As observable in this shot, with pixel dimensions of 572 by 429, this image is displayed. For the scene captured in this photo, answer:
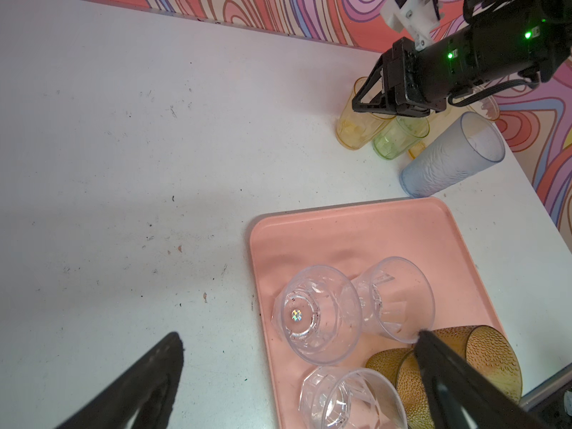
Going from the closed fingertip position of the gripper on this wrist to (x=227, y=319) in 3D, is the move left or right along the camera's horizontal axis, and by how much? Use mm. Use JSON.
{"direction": "left", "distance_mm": 72}

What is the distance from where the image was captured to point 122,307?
0.266m

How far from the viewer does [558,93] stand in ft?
1.785

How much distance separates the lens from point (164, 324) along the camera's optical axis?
0.882 ft

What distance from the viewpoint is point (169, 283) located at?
0.934ft

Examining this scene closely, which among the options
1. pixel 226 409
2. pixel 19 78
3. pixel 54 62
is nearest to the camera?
pixel 226 409

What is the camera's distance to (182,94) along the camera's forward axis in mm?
386

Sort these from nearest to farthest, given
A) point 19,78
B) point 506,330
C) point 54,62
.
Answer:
1. point 19,78
2. point 54,62
3. point 506,330

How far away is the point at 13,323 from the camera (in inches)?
9.44

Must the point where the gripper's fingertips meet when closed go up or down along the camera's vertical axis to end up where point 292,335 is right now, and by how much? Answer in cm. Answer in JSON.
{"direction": "down", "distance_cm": 8.7}

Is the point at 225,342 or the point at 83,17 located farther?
the point at 83,17

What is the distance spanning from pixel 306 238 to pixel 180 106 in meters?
0.270

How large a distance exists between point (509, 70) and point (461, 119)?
0.370 feet

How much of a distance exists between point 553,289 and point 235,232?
2.037 feet

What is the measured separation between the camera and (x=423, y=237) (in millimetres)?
407

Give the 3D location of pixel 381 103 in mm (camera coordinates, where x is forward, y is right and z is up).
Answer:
(314, 128, 140)

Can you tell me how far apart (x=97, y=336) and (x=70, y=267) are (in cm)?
7.4

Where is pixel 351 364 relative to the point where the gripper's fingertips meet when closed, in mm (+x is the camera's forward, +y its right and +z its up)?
(205, 78, -127)

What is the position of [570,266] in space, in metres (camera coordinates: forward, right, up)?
(0.488, 0.616, -0.104)

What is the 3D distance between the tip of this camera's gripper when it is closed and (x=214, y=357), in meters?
0.215

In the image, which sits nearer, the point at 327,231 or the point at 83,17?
the point at 327,231

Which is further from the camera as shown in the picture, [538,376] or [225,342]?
[538,376]

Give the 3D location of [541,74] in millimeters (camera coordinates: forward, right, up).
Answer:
(207, 237, 122)

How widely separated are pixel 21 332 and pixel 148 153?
21.3 cm

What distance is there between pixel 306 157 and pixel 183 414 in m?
0.347

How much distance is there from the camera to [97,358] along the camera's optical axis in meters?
0.245

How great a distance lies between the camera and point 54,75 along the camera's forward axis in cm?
34.0
